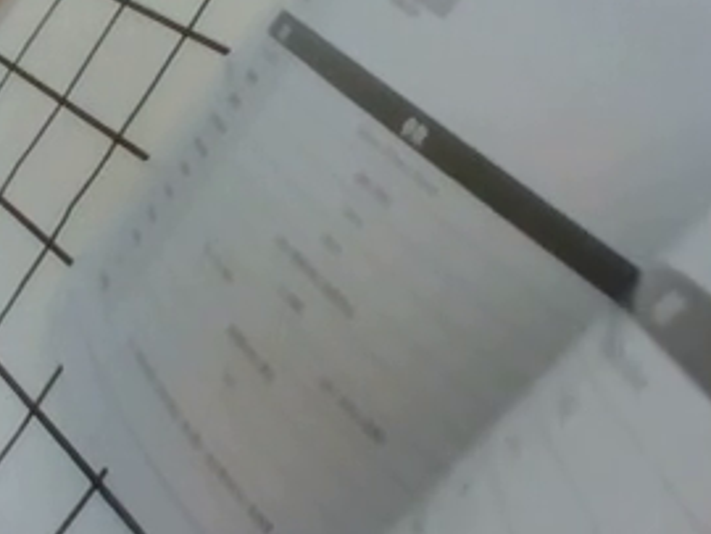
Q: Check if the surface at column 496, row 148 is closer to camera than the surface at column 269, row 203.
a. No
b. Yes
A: b
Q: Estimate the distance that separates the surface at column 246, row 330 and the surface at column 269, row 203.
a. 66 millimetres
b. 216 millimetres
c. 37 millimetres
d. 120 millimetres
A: c
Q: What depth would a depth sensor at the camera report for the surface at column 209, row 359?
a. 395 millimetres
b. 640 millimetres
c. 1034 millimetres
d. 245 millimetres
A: a
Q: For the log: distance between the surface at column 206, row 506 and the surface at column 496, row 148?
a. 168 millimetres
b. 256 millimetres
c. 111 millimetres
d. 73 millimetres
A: c
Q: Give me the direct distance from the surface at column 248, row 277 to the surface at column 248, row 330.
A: 16 millimetres
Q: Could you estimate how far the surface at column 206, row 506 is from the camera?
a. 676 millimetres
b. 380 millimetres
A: b
